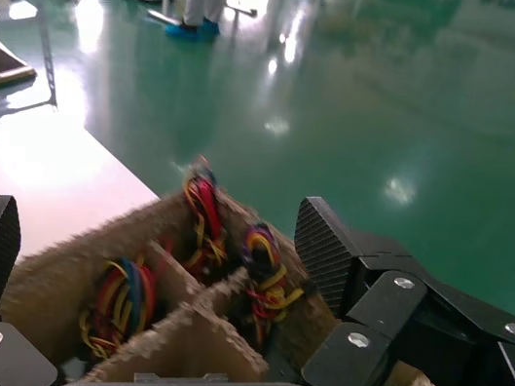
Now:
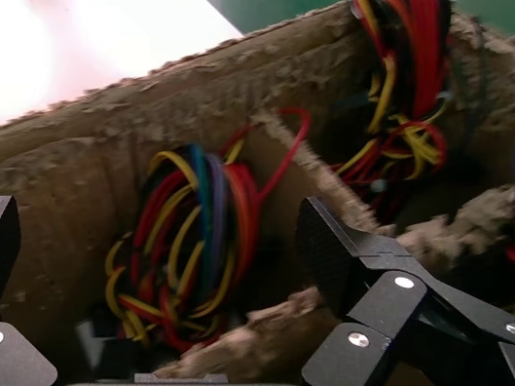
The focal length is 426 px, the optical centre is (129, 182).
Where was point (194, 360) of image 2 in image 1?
[135, 343]
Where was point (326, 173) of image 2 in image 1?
[181, 267]
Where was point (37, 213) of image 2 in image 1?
[49, 297]
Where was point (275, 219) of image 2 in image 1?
[162, 290]
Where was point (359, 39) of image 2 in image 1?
[190, 206]
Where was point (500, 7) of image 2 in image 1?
[309, 141]
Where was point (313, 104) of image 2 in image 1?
[173, 235]
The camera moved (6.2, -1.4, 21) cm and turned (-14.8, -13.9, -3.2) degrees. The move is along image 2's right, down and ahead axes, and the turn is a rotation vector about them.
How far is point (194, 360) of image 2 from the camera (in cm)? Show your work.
Match in image 1: (135, 343)
Lens distortion: small
Corrected for the turn = (135, 343) rotated by (14.8, 13.9, 3.2) degrees = (232, 231)
Disparity in y = 231 − 360 = -129 px
Pixels from centre = 231 − 182 = 49 px
Depth = (focal length × move down − pixels from centre × move ahead) / disparity = (426 × (-1.4) − 49 × 21) / (-129) = (-596.4 − 1029) / (-129) = -1625.4 / (-129) = 12.6 cm
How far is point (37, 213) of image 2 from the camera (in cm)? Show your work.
Match in image 1: (49, 297)
Lens distortion: small
Corrected for the turn = (49, 297) rotated by (14.8, 13.9, 3.2) degrees = (152, 181)
Disparity in x = 152 − 37 = 115 px
Pixels from centre = 152 − 129 = 23 px
Depth = (focal length × move right − pixels from centre × move ahead) / disparity = (426 × 6.2 − 23 × 21) / 115 = (2641.2 − 483) / 115 = 2158.2 / 115 = 18.8 cm
